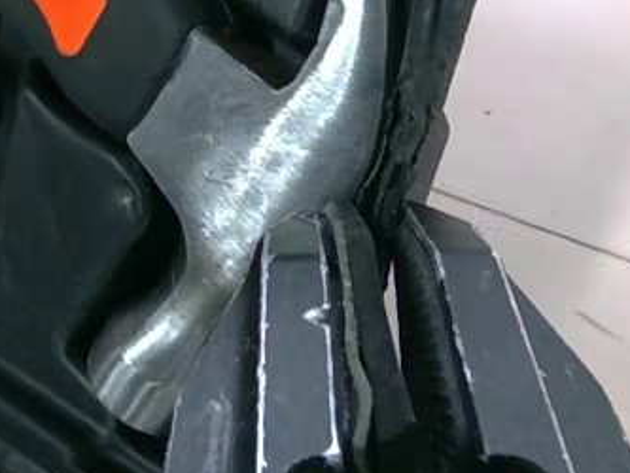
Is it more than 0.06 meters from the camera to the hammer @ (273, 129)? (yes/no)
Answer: yes
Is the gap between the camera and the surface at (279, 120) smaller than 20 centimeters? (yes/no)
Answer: yes
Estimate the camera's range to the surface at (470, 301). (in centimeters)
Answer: Approximately 7.5 centimeters.
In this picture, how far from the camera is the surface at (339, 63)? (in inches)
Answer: Maybe 3.6 inches.
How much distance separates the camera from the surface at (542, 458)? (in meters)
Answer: The surface at (542, 458) sits about 0.063 meters away.
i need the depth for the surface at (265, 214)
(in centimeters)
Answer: That's 9.9 centimeters.
